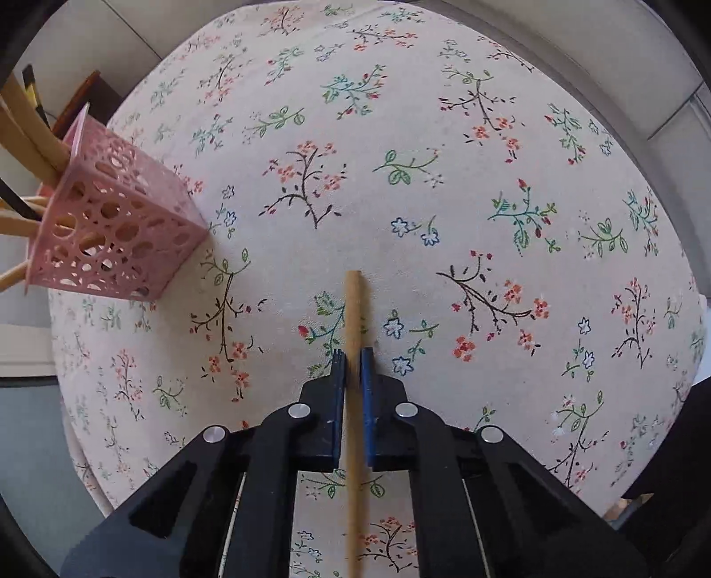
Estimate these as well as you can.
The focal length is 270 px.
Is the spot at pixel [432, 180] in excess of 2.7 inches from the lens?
Yes
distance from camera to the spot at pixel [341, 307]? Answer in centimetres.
12.6 centimetres from the camera.
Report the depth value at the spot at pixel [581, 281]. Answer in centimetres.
It's about 10.8 centimetres away.
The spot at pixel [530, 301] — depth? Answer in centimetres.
About 11.2 centimetres from the camera.
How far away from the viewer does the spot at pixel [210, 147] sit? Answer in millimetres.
I'd estimate 153 millimetres.
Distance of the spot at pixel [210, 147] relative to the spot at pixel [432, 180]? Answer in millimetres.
It comes to 149 millimetres.
